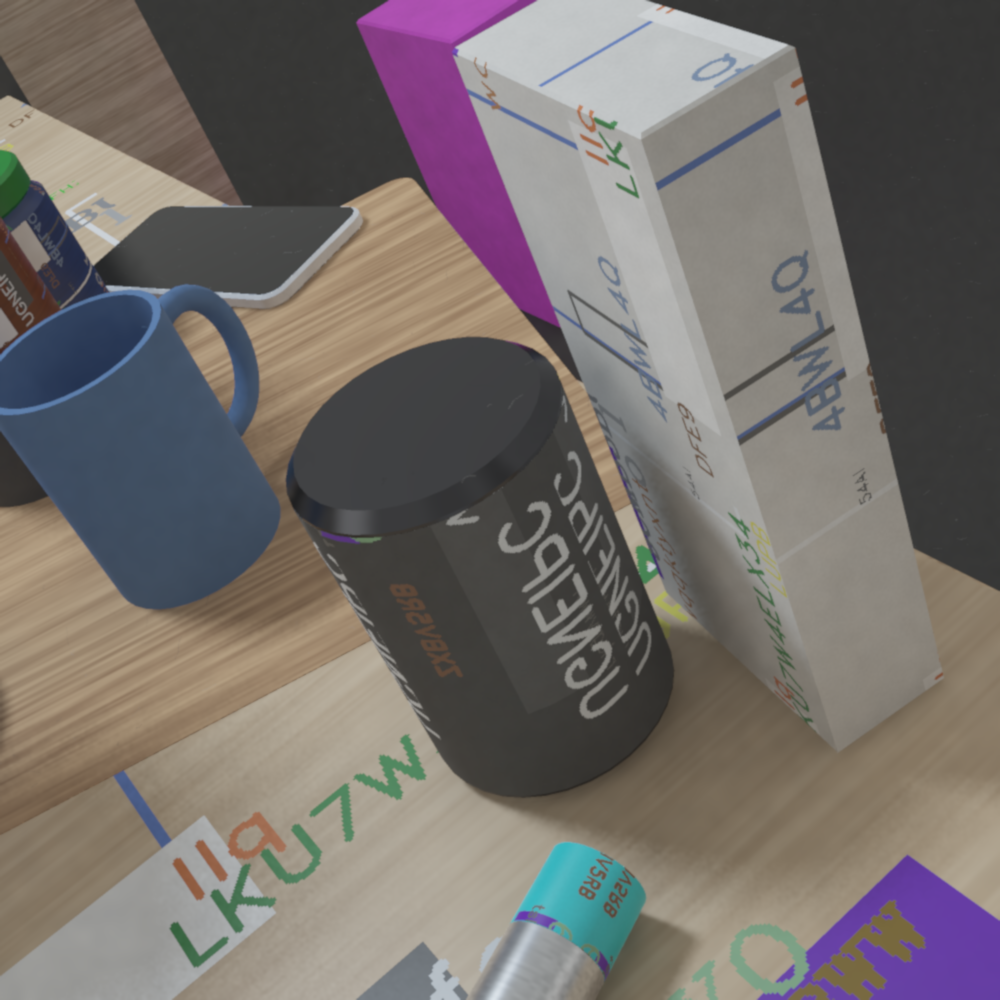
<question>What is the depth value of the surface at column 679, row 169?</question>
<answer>Looks like 26.2cm.</answer>
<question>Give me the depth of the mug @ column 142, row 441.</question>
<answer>The camera is 47.4cm from the mug @ column 142, row 441.</answer>
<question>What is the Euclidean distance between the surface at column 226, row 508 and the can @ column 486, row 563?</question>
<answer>Straight line: 19.8cm.</answer>
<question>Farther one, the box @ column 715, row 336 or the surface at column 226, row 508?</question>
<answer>The surface at column 226, row 508 is further away.</answer>
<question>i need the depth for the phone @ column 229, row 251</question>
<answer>Estimated at 71.3cm.</answer>
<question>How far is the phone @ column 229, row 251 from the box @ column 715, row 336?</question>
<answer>Estimated: 47.5cm.</answer>
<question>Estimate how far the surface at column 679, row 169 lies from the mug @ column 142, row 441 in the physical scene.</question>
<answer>It's about 26.6cm.</answer>
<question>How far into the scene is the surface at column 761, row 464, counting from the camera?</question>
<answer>Its depth is about 30.5cm.</answer>
